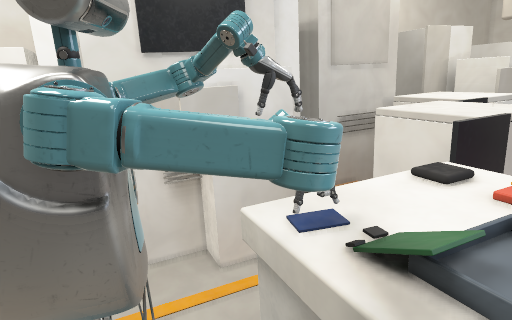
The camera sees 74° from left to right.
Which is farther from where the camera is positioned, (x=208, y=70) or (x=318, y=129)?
(x=208, y=70)

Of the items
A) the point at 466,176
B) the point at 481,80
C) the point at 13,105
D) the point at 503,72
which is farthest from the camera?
the point at 481,80

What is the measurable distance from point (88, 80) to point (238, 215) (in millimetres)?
1839

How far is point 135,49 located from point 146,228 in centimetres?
117.0

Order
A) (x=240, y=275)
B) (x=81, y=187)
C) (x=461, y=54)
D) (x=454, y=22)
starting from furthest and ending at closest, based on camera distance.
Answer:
1. (x=454, y=22)
2. (x=461, y=54)
3. (x=240, y=275)
4. (x=81, y=187)

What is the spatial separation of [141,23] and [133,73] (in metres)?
0.295

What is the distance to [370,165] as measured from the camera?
3344 mm

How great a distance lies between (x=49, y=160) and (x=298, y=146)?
0.289 m

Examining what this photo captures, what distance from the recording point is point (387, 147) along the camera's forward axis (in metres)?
2.227

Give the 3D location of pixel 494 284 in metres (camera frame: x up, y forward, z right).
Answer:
(-0.199, 0.542, 0.381)

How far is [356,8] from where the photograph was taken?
9.507ft

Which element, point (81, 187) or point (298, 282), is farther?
point (298, 282)

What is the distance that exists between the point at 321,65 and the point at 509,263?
248.2 cm

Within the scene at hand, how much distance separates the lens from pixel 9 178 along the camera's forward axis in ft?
1.517

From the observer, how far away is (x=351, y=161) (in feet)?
10.592

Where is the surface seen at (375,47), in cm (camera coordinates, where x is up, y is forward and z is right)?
(101.7, 306.8, 108.0)

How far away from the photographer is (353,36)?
294.2 cm

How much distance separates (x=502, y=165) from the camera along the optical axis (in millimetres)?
1770

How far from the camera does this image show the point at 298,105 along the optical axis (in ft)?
2.911

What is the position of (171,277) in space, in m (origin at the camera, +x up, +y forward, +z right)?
(-0.769, 2.220, -0.553)

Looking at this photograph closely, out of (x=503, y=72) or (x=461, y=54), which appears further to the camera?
(x=461, y=54)

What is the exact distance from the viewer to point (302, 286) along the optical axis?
0.679m

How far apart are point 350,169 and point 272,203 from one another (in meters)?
2.436
